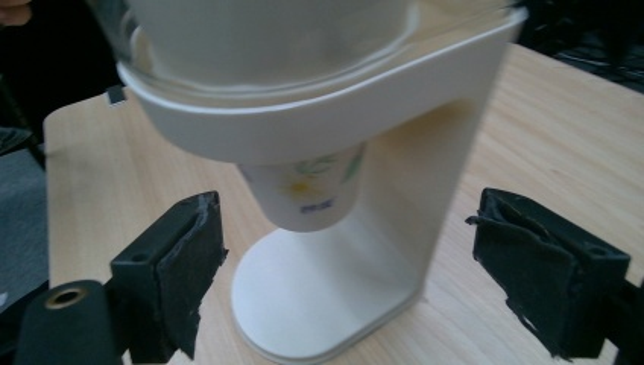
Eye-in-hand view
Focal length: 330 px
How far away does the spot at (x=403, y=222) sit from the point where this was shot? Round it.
The spot at (x=403, y=222) is at a depth of 0.19 m.
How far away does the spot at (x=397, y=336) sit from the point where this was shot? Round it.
The spot at (x=397, y=336) is at a depth of 0.22 m.
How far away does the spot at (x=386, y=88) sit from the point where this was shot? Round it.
The spot at (x=386, y=88) is at a depth of 0.08 m.
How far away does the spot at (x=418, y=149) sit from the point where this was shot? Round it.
The spot at (x=418, y=149) is at a depth of 0.15 m.
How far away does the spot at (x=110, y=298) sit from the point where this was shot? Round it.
The spot at (x=110, y=298) is at a depth of 0.06 m.
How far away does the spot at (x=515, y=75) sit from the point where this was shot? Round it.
The spot at (x=515, y=75) is at a depth of 0.42 m.
